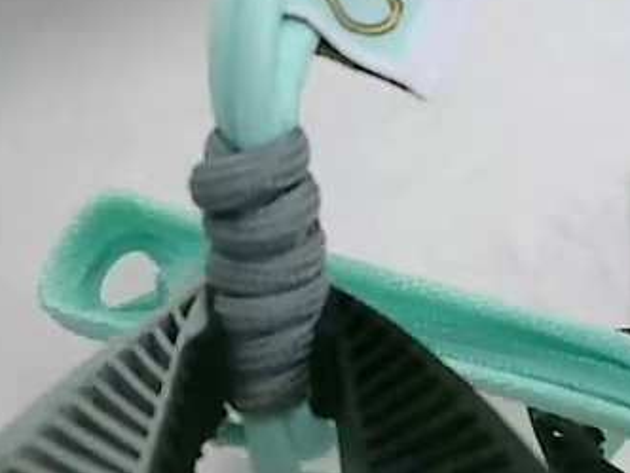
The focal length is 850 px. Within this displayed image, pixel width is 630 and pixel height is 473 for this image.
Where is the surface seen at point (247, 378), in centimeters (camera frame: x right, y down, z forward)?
(-0.9, 2.0, 12.2)

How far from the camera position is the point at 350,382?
0.361 ft

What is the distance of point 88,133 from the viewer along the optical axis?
0.436 m

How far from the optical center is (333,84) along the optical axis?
1.372 ft

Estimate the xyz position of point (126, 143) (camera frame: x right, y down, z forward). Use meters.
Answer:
(-0.096, -0.047, 0.429)

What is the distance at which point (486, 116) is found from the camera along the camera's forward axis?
0.398 m

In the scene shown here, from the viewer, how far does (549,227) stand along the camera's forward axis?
1.233 ft

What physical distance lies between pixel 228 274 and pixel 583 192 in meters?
0.291

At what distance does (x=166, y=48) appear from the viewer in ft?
1.456

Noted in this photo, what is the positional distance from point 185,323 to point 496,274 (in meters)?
0.274

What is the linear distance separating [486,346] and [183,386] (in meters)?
0.083

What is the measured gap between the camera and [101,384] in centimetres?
10.5

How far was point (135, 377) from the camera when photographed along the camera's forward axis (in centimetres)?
10.7

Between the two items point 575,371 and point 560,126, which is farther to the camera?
point 560,126

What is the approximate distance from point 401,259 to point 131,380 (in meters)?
0.285

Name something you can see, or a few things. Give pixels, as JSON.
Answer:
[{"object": "grey wrapped band", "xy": [257, 249]}]

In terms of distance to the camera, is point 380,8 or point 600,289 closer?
point 380,8

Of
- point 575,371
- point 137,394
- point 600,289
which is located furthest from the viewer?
point 600,289
